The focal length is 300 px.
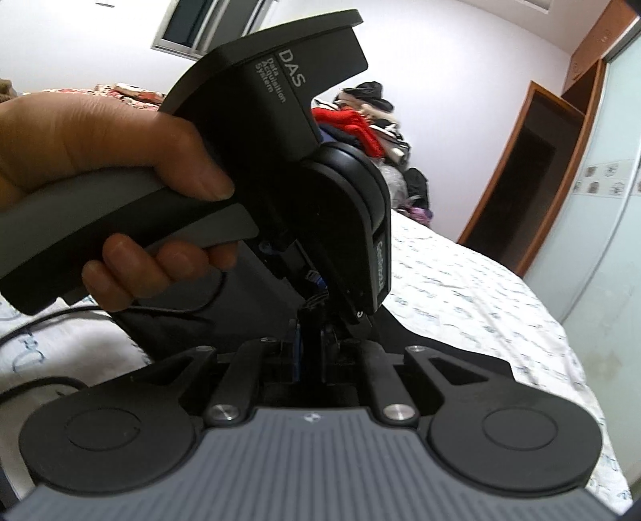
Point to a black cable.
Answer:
(36, 321)

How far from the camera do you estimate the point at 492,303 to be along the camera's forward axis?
1.331 ft

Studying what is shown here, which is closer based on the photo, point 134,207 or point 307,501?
point 307,501

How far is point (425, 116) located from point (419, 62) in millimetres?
580

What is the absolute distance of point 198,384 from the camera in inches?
2.72

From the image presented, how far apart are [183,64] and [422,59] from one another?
2272mm

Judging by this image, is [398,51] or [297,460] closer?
[297,460]

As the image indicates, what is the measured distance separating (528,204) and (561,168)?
0.769 metres

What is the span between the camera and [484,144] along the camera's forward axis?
2.328 meters

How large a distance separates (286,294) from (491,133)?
2896 mm

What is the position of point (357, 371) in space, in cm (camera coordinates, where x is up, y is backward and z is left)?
(-3.4, -8.4, -1.3)

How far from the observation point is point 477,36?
2.004 m

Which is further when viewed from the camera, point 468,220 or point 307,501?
point 468,220

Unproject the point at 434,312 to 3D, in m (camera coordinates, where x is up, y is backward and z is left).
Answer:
(-0.062, -0.316, -0.138)

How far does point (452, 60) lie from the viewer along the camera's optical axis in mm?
2198

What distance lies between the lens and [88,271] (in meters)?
0.098

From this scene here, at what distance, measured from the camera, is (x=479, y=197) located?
2484 millimetres

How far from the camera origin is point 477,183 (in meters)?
2.460
